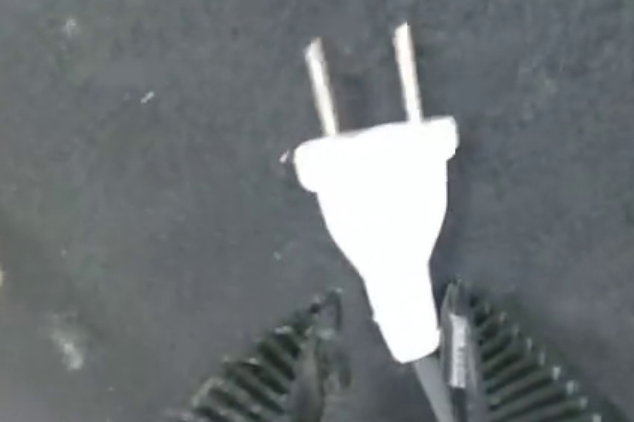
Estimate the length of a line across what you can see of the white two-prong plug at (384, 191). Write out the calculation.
Actual span ≈ 2.4 cm
Edge pixels: (302, 184), (446, 197)
Span in the image = √((446 - 302)² + (197 - 184)²) = 145 px
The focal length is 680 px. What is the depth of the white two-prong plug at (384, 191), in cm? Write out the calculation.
Depth = focal length × actual span / span in the image = 680 × 2.4 / 145 = 11.3 cm
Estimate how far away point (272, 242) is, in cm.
12.5
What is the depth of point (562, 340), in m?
0.123
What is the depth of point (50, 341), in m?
0.144
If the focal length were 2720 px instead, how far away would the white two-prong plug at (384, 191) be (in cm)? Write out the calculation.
Depth = focal length × actual span / span in the image = 2720 × 2.4 / 145 = 45.0 cm
